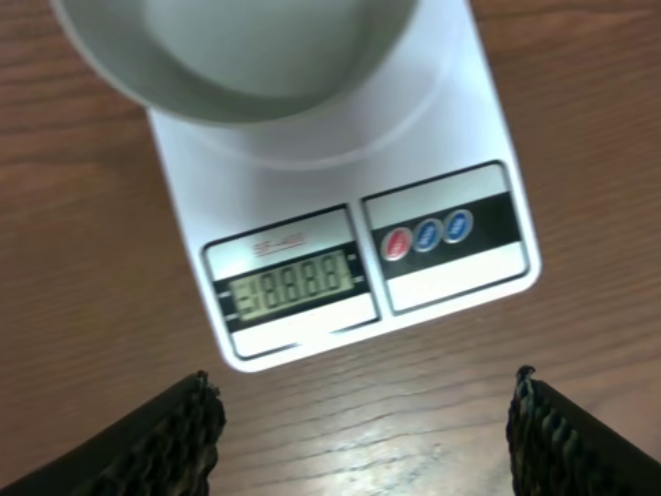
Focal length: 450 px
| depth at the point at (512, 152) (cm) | 21.6 |
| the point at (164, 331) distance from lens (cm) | 22.1 |
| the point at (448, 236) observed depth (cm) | 19.8 |
